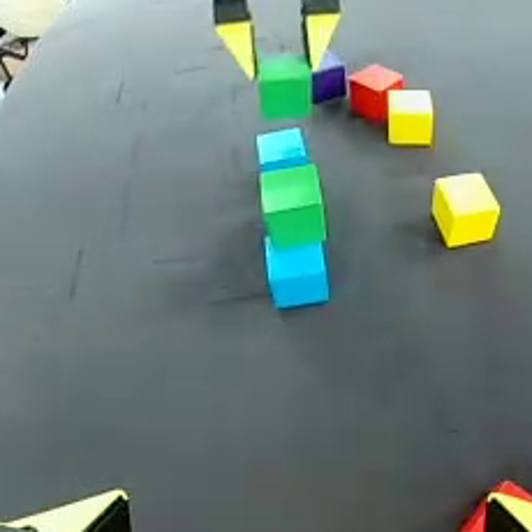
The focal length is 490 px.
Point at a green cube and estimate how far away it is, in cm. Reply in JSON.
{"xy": [294, 220], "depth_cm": 24.2}
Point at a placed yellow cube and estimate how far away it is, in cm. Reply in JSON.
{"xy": [412, 114], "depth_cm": 30.6}
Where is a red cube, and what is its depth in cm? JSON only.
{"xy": [371, 82], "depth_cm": 32.7}
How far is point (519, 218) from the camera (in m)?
0.290
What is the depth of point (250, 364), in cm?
26.4
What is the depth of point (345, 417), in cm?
24.4
